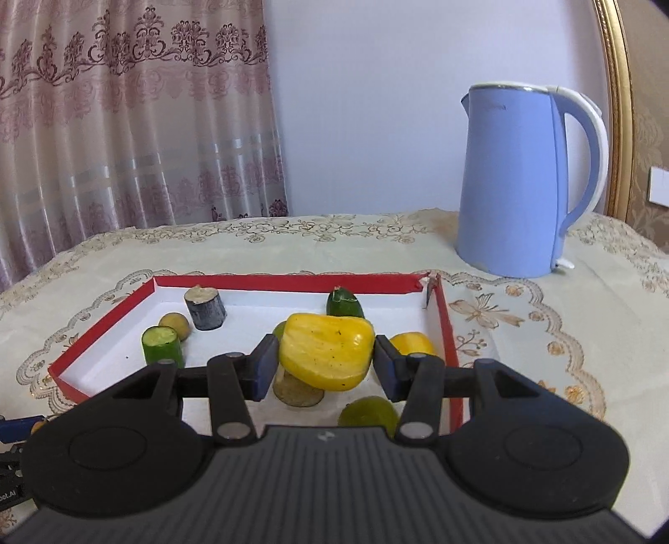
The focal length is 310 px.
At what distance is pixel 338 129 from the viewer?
1.123 meters

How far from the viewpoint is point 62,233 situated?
71.0cm

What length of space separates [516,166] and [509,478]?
0.344 m

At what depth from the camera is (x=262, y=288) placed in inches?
12.33

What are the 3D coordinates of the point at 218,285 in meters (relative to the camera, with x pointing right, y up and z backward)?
(-0.114, -0.022, -0.324)

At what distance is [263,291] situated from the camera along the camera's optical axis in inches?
12.33

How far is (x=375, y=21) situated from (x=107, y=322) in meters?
1.167

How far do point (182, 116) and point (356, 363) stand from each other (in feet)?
3.638

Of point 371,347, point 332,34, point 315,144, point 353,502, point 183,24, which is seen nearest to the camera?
point 353,502

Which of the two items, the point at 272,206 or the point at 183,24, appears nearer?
the point at 183,24

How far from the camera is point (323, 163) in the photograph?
3.994ft

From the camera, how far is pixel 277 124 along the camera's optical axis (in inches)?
49.23

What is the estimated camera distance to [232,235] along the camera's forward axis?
53.6 centimetres

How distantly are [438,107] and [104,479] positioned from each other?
3.645 feet

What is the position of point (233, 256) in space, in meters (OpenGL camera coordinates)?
(-0.138, 0.013, -0.455)

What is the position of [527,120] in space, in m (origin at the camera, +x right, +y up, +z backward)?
(0.221, 0.158, -0.261)

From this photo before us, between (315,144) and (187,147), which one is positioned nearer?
(187,147)

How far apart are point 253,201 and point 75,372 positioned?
1.162m

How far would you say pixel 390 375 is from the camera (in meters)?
0.100

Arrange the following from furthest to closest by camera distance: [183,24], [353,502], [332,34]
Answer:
1. [332,34]
2. [183,24]
3. [353,502]

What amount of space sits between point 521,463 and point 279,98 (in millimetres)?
1382

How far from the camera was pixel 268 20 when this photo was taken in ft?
3.378
